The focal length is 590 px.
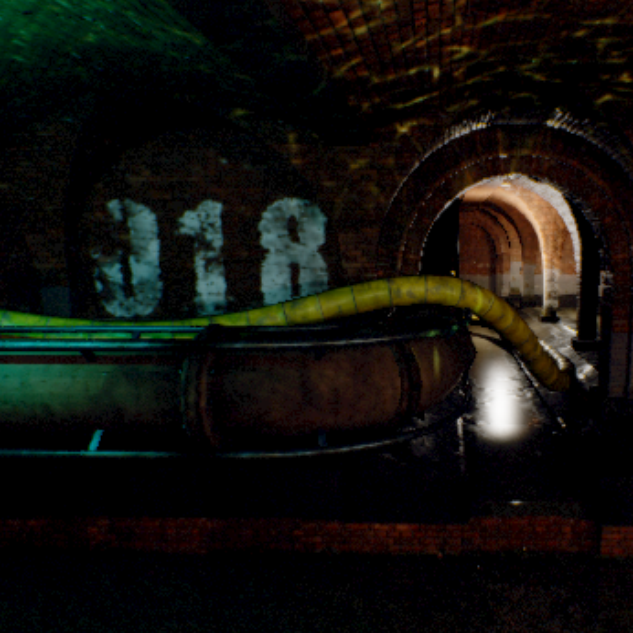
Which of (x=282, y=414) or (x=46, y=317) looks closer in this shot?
(x=282, y=414)

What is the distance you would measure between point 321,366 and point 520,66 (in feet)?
12.4

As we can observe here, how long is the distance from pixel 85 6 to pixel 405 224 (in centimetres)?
548

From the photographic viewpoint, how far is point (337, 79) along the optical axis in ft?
18.5

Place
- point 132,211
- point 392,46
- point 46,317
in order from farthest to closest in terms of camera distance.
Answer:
1. point 132,211
2. point 46,317
3. point 392,46

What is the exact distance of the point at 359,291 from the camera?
26.1 ft

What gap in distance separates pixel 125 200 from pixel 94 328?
3837 millimetres

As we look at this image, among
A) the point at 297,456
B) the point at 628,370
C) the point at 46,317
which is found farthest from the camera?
the point at 628,370

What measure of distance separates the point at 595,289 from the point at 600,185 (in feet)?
19.1

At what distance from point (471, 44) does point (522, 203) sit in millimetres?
13743

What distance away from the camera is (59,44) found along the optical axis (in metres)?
6.11

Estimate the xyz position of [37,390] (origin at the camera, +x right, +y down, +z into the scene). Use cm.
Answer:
(-262, 73, 621)

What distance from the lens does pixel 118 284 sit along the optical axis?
34.5ft

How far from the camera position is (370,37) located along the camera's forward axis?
4747 mm

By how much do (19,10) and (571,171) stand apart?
7.20 m

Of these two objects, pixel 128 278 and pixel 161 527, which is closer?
pixel 161 527

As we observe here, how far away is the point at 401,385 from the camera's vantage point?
6000 mm

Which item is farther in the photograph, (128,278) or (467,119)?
(128,278)

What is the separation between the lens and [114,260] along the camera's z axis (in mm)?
10485

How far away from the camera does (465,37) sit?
507 cm

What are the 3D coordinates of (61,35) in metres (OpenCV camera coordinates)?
(-2.19, -2.48, 5.81)

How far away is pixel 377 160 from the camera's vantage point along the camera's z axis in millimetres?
8502

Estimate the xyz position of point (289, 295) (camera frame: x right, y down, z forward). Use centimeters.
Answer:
(-36, -33, 993)
